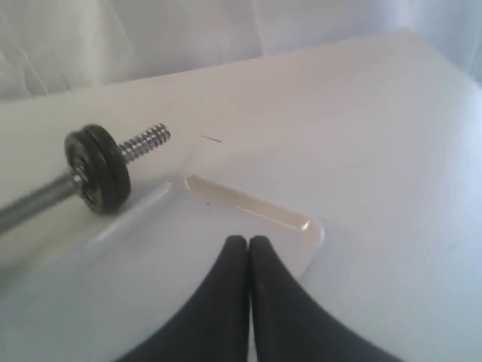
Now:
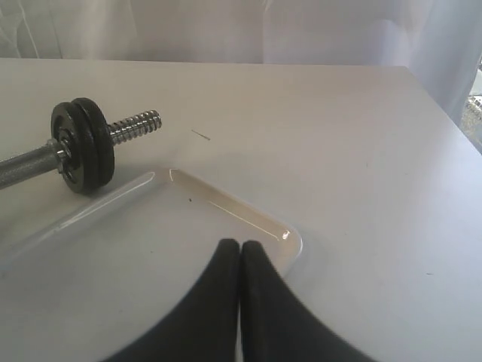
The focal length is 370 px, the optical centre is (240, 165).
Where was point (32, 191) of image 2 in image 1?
[57, 219]
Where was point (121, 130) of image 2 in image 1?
[132, 148]
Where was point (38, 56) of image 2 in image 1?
[46, 90]
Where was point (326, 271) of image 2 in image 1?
[351, 254]
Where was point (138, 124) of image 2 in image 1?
[147, 140]
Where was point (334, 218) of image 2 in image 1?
[353, 199]
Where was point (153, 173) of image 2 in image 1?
[169, 184]
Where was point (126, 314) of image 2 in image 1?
[161, 324]
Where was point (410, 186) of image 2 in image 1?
[427, 155]
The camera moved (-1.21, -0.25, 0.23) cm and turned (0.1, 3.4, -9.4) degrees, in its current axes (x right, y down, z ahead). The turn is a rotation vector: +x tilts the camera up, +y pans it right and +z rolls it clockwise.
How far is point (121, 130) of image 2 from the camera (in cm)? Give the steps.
Match in image 1: (132, 148)
Lens distortion: small
Corrected for the turn = (132, 148) rotated by (-0.1, -3.4, 9.4) degrees = (112, 129)
Shift in x = 112 - 121 = -9 px, too small to triangulate
Estimated depth ≈ 42.9 cm
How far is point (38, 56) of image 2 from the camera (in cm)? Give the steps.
Match in image 1: (46, 90)
Lens distortion: small
Corrected for the turn = (46, 90) rotated by (-0.1, -3.4, 9.4) degrees = (33, 55)
Shift in x = 33 - 38 = -5 px, too small to triangulate
Estimated depth ≈ 83.1 cm
